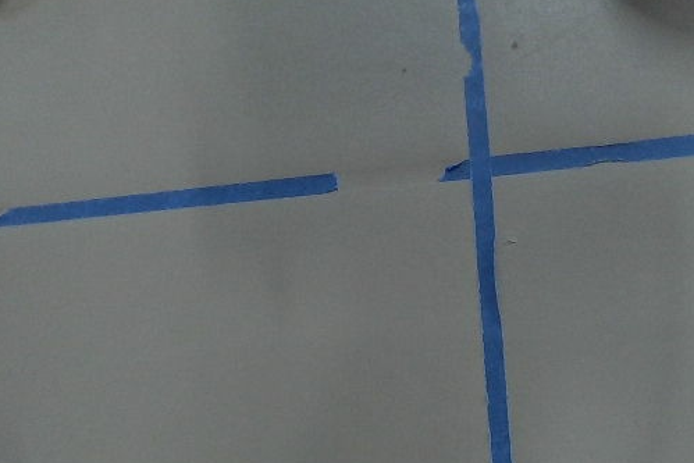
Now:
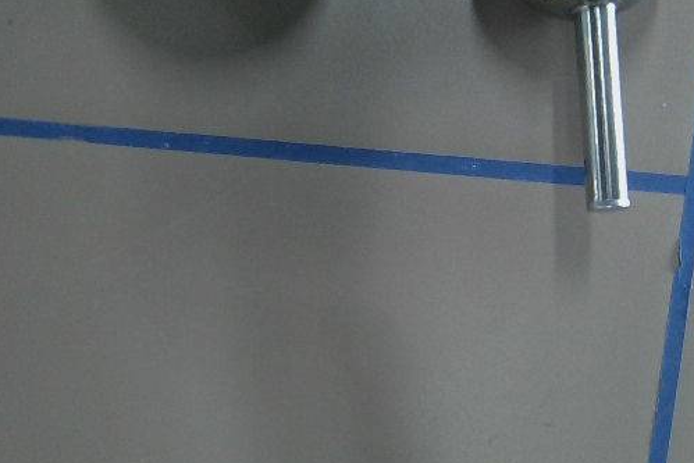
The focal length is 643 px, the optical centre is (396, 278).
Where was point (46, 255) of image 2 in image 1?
[590, 303]
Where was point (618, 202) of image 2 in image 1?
out of view
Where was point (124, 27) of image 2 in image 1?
[652, 23]
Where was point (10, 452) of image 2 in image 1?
out of view
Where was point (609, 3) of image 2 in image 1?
out of view
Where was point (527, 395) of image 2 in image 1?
out of view
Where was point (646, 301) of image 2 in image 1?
out of view
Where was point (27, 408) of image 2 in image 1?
out of view
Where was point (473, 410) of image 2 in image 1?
out of view
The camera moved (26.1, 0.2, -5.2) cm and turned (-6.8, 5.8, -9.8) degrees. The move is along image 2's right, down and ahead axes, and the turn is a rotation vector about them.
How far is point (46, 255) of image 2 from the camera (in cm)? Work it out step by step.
In image 1: (590, 303)
Lens distortion: small
Without the rotation = (590, 303) rotated by (6.8, -5.8, 9.8) degrees = (521, 254)
Parallax in x = 521 - 46 = 475 px
Pixels from centre = 521 - 396 = 125 px
Depth = (focal length * move right - pixels from centre * move ahead) / parallax = (643 * 26.1 - 125 * (-5.2)) / 475 = (16782.3 - (-650)) / 475 = 17432.3 / 475 = 36.7 cm
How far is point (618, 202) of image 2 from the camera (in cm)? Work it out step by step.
In image 1: out of view, so can't triangulate
Estimated depth ~ 29.1 cm
